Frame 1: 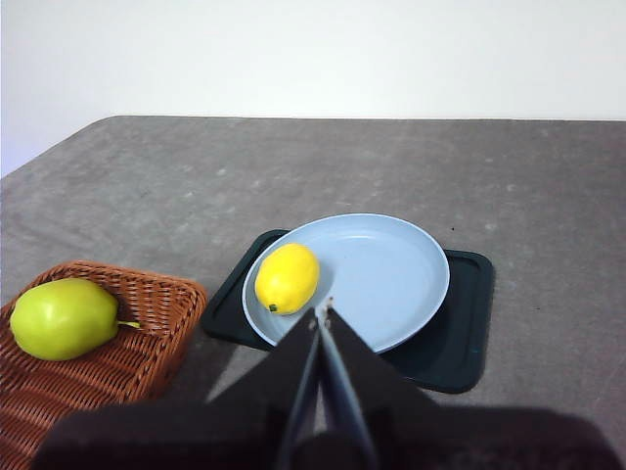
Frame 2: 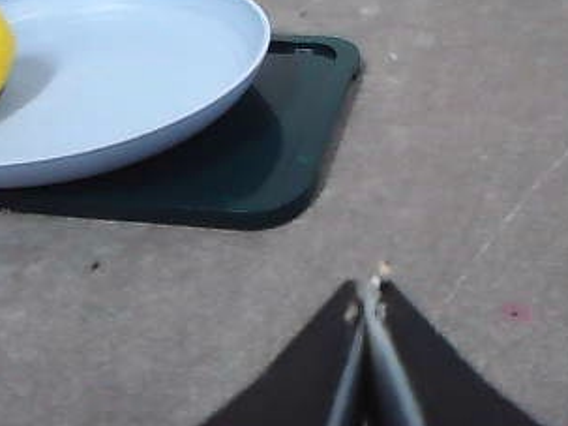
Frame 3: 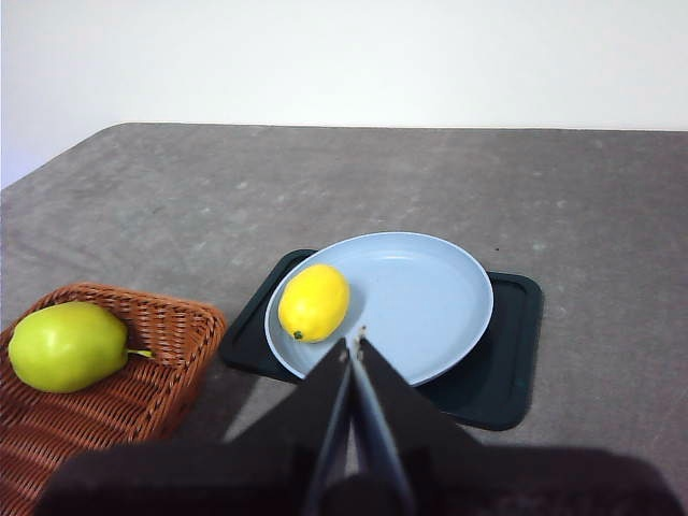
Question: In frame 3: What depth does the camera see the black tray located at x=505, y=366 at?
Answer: 14.9 inches.

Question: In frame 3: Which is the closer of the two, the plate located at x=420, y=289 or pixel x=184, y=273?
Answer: The plate located at x=420, y=289.

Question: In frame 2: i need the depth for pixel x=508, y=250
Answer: 12.6 inches.

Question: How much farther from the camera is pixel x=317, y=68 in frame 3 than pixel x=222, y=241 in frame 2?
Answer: 16.5 inches.

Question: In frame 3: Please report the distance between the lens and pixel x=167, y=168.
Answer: 30.8 inches.

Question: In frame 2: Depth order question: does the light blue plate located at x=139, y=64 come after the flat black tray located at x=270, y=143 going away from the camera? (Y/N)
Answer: Y.

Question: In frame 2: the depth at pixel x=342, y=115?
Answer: 16.1 inches.

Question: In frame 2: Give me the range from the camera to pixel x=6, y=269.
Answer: 13.4 inches.

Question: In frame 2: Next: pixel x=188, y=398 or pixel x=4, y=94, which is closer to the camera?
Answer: Pixel x=188, y=398.

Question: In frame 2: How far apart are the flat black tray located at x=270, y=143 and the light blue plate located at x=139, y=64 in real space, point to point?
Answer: 4.0 inches.

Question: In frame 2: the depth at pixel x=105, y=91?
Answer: 16.7 inches.

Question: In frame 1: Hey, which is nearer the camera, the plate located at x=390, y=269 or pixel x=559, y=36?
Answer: The plate located at x=390, y=269.

